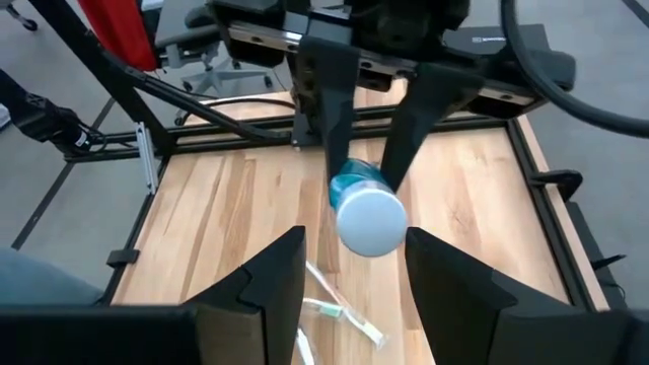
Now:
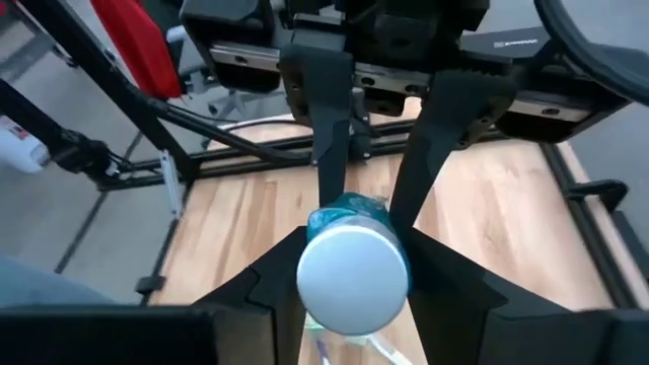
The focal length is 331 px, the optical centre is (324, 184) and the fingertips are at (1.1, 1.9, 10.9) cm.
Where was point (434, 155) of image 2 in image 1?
[418, 130]
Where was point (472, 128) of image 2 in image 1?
[448, 110]
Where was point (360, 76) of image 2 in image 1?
[360, 61]
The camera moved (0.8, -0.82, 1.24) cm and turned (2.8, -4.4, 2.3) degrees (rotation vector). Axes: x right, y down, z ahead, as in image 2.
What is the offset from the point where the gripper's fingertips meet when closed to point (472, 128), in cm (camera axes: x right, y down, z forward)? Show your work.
In image 1: (448, 110)
Lens distortion: small
Without the rotation = (448, 110) rotated by (-2.8, 4.4, -2.3) degrees = (474, 119)
Disparity in y = 119 - 128 = -9 px, too small to triangulate
Estimated depth ≈ 14.1 cm
Right of the camera = (x - centre x) · depth / focal length = (472 - 324) · 14.1 / 331 = 6.3 cm
Down from the camera = (y - centre y) · depth / focal length = (128 - 184) · 14.1 / 331 = -2.4 cm
Offset = (right, down, depth) - fingertips = (6.3, -2.4, 14.1) - (1.1, 1.9, 10.9) = (5.2, -4.3, 3.2) cm
Between the fingers? no
